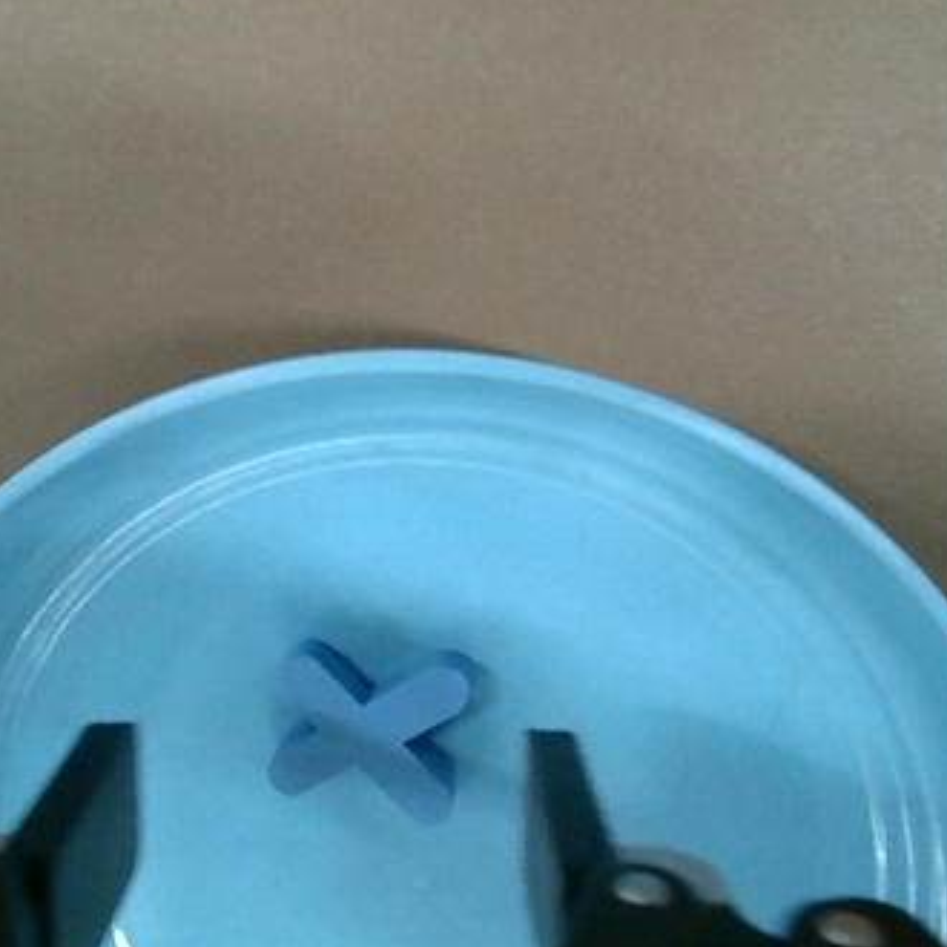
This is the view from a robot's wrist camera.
vertical offset of the blue plate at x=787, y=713 from the tool axis in the gripper frame? Report lengths in centimetres. Format: JSON Positive means down.

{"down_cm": -0.8}

Which way is the blue plate, left or right of the gripper jaws? Format: JSON

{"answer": "right"}

I'd like the distance from the camera to the blue plate. Report lengths in centimetres. Format: JSON

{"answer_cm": 18.1}

